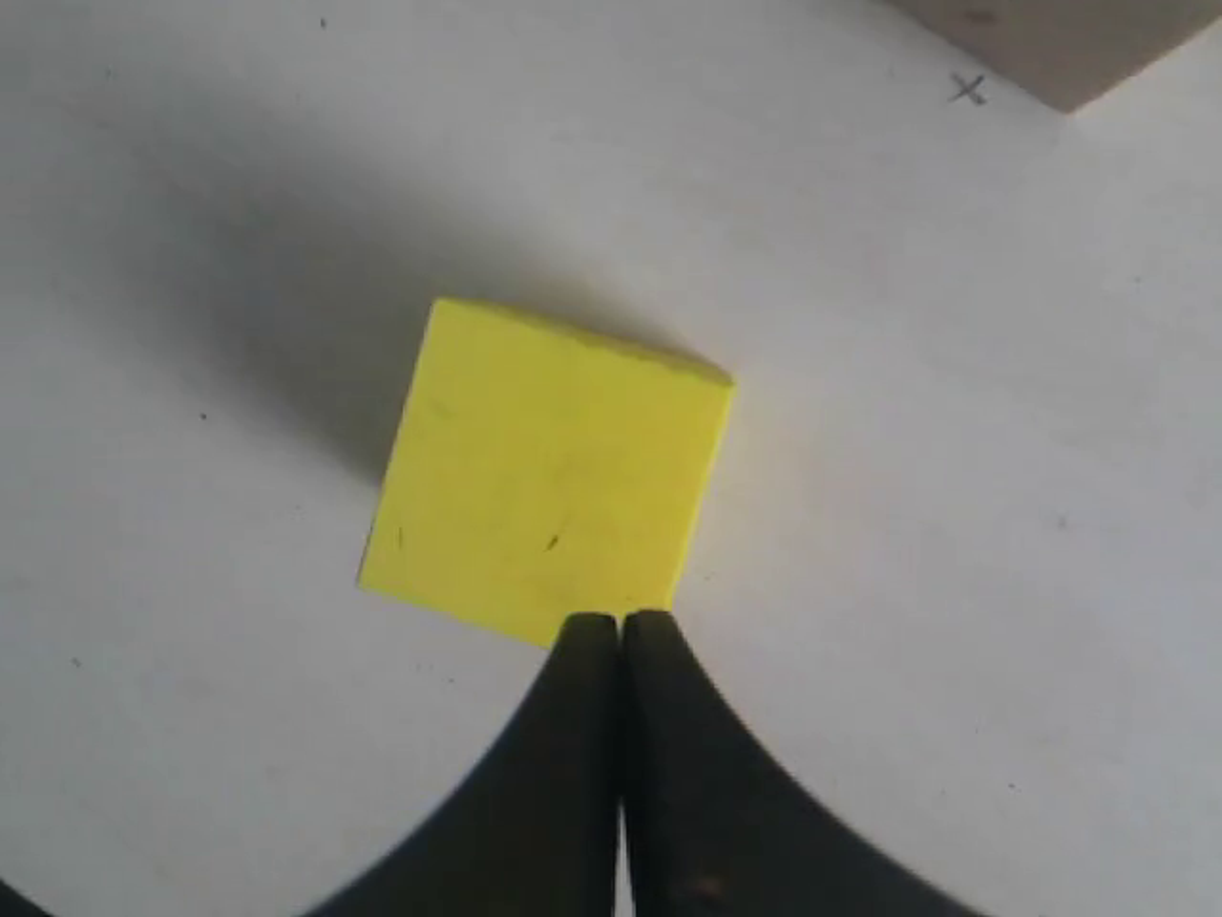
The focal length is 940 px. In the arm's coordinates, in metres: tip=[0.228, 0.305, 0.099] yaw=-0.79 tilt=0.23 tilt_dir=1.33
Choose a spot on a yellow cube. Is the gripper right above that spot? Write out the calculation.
Yellow cube: at (558, 444)
Spot straight below the gripper: (646, 560)
Offset right in the picture ~ -0.017 m
Offset up in the picture ~ 0.021 m
Picture right, in the arm's axes = (cos(yaw), sin(yaw)) = (cos(-0.79), sin(-0.79)) = (0.704, -0.710)
Picture up, in the arm's axes = (-sin(yaw), cos(yaw)) = (0.710, 0.704)
Move = offset right * picture right + offset up * picture up = -0.017 * (0.704, -0.710) + 0.021 * (0.710, 0.704) = (0.003, 0.027) m
Goal = tip + move = (0.228, 0.305) + (0.003, 0.027) = (0.231, 0.332) m
Distance to move = sqrt(0.003**2 + 0.027**2) = 0.027 m
Lined up (within 0.02 m)? 0.027 >= 0.02, so no
